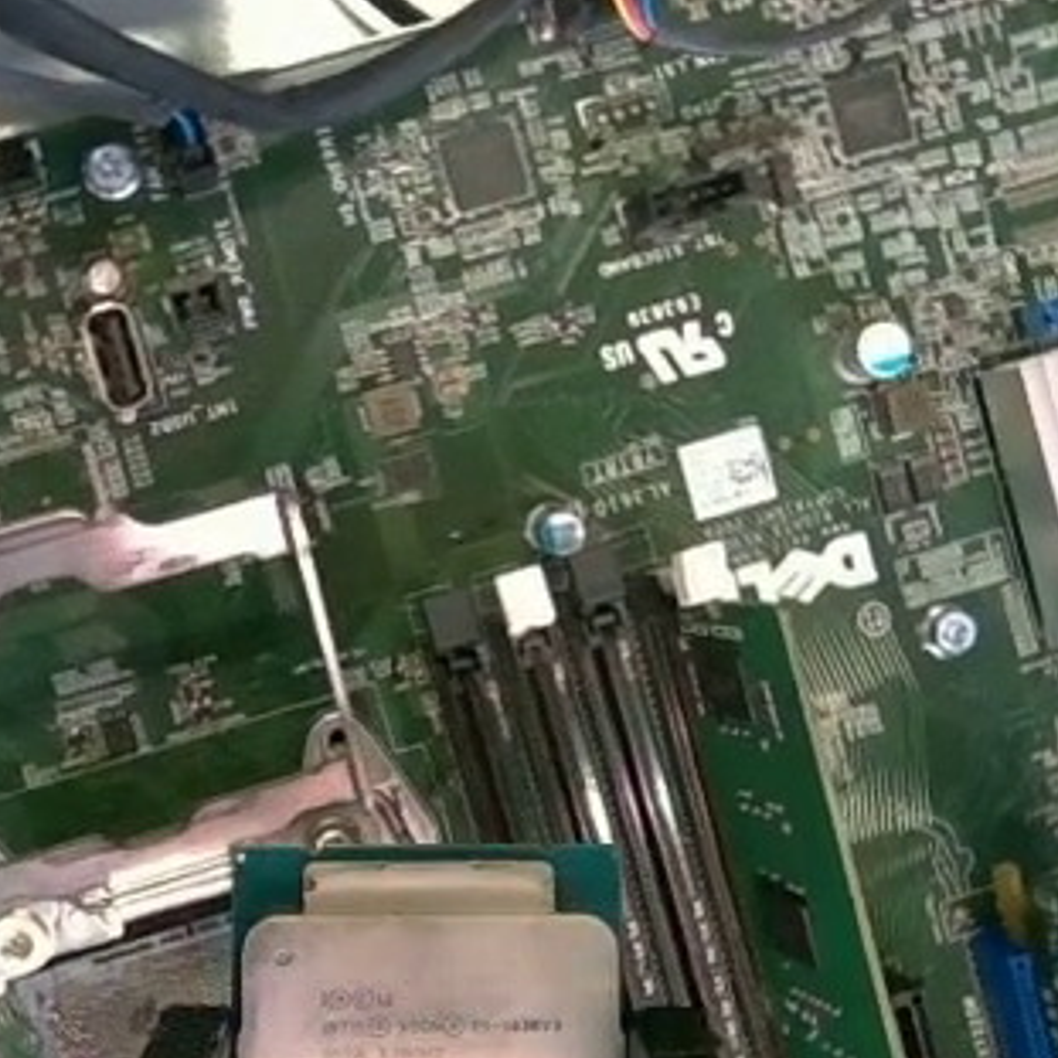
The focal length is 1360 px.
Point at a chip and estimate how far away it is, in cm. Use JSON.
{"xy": [484, 168], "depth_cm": 19.5}
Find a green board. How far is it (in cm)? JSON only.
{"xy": [433, 314], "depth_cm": 19.6}
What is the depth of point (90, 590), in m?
0.192
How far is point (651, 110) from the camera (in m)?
0.197
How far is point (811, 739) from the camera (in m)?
0.166
